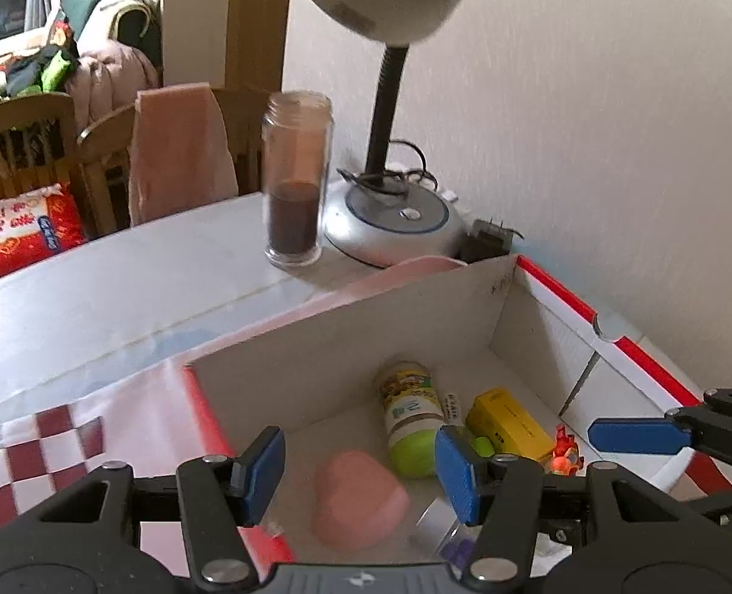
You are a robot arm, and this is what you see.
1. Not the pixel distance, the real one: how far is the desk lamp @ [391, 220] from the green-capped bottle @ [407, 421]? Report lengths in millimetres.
276 millimetres
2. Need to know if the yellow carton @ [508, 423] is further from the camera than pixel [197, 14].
no
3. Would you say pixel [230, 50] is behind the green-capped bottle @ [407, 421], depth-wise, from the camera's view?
yes
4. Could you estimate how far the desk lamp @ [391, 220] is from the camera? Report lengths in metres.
0.518 metres
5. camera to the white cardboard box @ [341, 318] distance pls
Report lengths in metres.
0.293 metres
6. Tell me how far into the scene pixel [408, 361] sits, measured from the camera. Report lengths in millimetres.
348 millimetres
